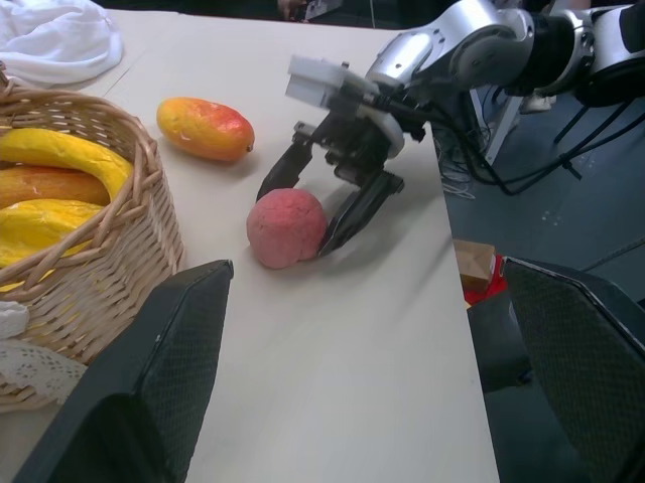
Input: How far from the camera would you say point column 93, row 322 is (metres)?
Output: The depth is 0.207 m.
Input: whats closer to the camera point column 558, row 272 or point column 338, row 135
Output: Going with point column 558, row 272.
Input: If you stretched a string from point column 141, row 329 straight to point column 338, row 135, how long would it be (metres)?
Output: Just about 0.252 m.
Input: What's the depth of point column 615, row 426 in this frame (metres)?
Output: About 0.064 m.
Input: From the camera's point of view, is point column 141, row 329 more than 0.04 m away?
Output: yes
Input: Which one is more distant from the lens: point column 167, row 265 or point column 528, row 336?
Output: The more distant is point column 167, row 265.
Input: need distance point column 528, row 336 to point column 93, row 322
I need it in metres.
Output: Somewhere around 0.204 m.
